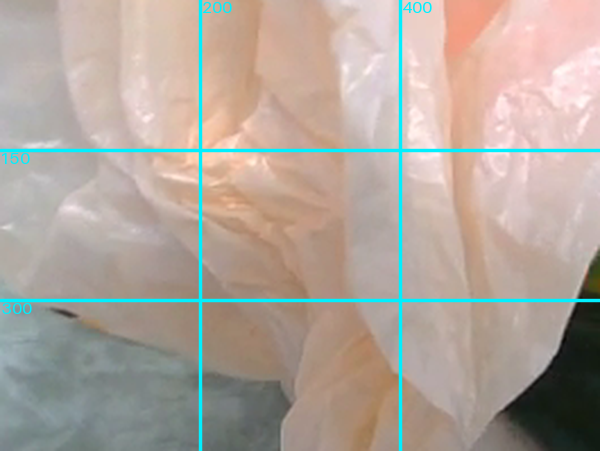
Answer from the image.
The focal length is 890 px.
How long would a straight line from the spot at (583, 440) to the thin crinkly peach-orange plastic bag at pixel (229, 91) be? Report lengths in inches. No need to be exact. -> 3 in
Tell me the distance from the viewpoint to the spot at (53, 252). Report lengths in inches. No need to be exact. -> 8 in
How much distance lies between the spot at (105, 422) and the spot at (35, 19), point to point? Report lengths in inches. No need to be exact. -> 3 in
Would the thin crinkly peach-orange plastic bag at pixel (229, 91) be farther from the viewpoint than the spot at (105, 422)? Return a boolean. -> False
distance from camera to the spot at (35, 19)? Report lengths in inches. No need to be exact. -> 7 in
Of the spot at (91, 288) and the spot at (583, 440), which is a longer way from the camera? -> The spot at (91, 288)
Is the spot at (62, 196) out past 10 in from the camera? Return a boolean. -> False
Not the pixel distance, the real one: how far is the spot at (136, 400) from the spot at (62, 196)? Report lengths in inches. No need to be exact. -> 2 in
